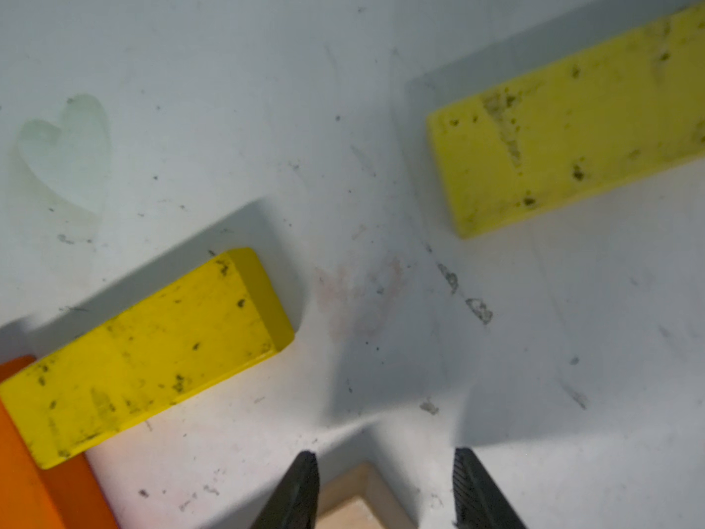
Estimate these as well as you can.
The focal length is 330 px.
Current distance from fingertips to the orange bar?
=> 11.2 cm.
